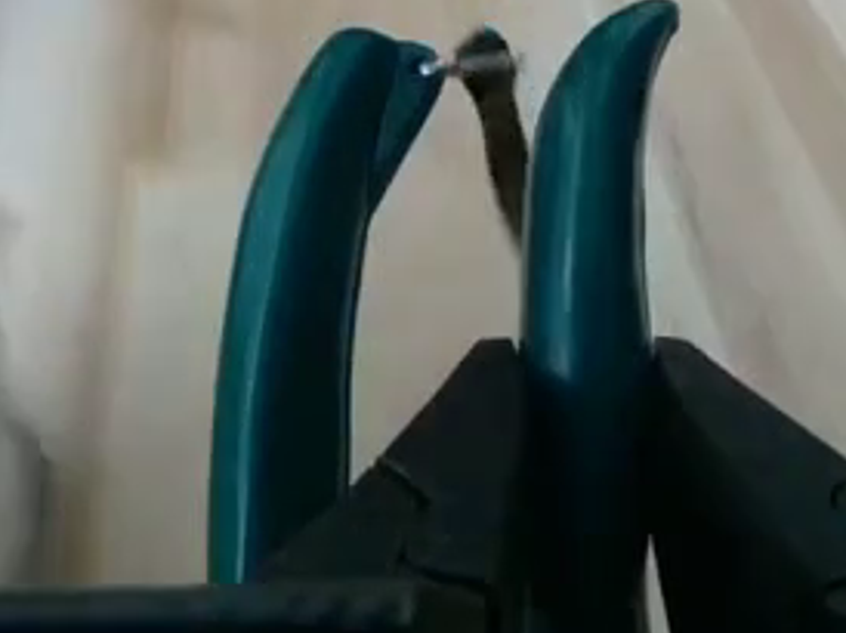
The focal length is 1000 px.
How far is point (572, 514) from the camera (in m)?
0.089
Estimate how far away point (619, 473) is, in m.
0.090
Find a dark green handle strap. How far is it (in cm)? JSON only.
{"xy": [365, 97], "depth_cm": 10.5}
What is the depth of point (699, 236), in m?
0.274
